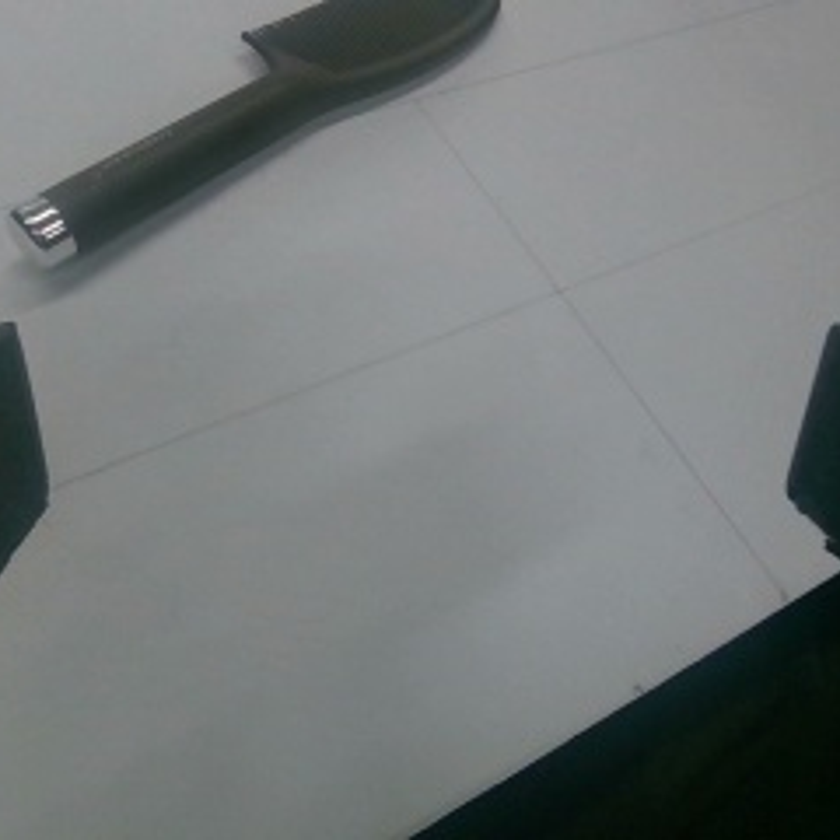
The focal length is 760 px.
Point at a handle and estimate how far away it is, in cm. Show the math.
Position in the image: (124, 190)
Endpoints: (151, 134), (182, 193)
Apparent size = sqrt((182 - 151)**2 + (193 - 134)**2) = 67 px
Real size ~ 1.9 cm
Depth = focal length * real size / apparent size = 760 * 1.9 / 67 = 21.6 cm
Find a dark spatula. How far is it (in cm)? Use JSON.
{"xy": [348, 47], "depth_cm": 26.9}
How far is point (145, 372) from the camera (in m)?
0.206
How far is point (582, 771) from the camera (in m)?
0.172
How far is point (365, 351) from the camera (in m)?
0.217
